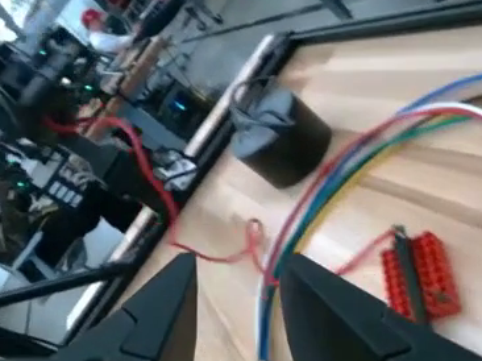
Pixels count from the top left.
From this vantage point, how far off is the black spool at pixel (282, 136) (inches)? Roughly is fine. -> 19 in.
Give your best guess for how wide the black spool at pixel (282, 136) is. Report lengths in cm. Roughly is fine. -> 10 cm.
